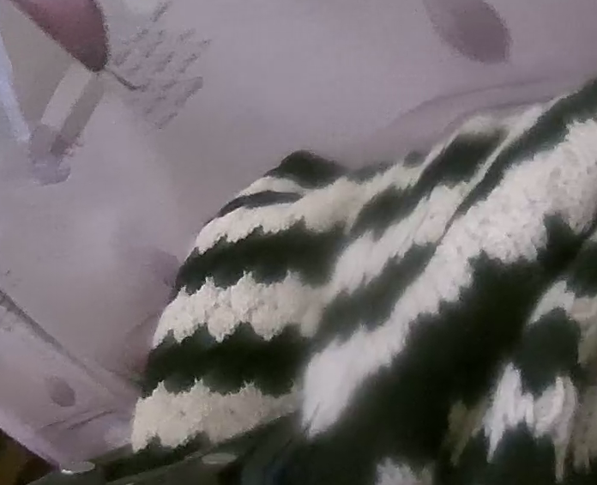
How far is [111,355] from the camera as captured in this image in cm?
93.1

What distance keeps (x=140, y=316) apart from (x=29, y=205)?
217mm

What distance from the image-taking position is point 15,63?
692 mm

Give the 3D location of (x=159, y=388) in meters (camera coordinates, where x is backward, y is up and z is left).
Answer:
(-0.204, -0.046, 0.047)

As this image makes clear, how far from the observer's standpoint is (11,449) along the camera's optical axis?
119.0cm

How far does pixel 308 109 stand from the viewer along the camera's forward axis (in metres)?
0.554

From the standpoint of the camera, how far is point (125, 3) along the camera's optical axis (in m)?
0.521

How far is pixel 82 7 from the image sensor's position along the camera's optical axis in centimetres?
52.5

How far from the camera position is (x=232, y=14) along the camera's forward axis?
51.8 centimetres

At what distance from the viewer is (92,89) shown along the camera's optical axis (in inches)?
26.31

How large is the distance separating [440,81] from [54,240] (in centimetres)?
57.1

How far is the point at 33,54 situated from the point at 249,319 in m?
0.613

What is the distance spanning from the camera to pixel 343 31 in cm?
50.5

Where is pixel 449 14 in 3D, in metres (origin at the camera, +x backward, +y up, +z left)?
(-0.464, 0.178, -0.110)

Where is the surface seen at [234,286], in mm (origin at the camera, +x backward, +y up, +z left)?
(-204, -14, 21)

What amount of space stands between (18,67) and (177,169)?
0.250m

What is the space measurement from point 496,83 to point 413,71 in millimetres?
69
